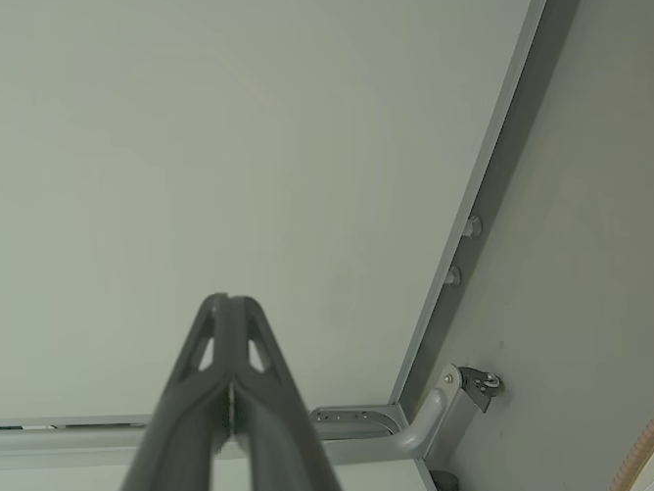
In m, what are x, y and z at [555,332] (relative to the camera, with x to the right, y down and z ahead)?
(0.281, 0.112, 0.672)

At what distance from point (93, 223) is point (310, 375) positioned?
46.5 cm

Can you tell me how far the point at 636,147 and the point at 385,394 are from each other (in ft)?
1.83

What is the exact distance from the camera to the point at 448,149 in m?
0.69

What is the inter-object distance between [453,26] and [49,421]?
86.2 cm

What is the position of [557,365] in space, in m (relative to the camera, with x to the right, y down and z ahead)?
(0.283, 0.152, 0.668)

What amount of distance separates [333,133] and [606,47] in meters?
0.30

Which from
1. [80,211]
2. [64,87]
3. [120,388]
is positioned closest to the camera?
[64,87]

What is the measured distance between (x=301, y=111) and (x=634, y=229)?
379 mm

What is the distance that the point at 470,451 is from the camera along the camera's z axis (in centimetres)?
82.8

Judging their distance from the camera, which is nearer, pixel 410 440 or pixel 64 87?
pixel 64 87

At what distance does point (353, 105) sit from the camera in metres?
0.62

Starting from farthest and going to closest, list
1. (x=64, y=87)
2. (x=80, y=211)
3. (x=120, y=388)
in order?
1. (x=120, y=388)
2. (x=80, y=211)
3. (x=64, y=87)

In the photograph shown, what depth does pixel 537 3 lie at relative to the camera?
2.019 feet

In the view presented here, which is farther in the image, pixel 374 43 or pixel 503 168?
pixel 503 168

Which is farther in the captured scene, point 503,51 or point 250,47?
point 503,51

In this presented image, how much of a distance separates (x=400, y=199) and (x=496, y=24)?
0.23 m

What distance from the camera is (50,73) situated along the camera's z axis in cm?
50.4

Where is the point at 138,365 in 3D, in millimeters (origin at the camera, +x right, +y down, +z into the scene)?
(-309, 201, 747)

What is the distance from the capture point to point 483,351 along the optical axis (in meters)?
0.81

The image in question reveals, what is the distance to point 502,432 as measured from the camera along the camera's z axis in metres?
0.75

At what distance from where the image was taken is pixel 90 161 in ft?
1.85

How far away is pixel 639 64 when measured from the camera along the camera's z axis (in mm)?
569
